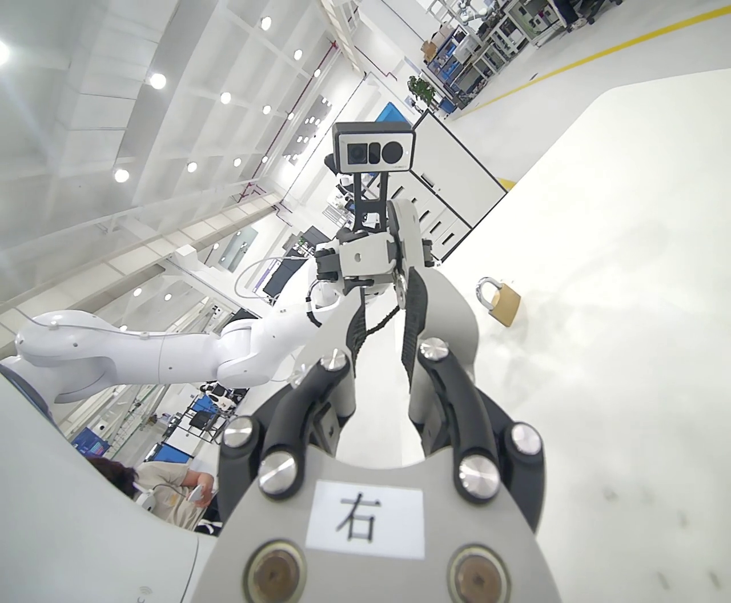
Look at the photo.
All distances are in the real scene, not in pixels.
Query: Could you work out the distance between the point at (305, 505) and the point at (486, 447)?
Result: 4.7 centimetres
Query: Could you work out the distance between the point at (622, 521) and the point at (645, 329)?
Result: 14.0 centimetres
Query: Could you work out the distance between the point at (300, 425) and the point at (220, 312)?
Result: 730.9 centimetres
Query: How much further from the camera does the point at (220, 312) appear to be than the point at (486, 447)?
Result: 641.7 centimetres
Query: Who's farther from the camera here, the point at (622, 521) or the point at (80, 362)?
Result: the point at (80, 362)
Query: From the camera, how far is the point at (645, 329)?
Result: 20.2 centimetres
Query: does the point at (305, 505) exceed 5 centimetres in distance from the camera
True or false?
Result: true
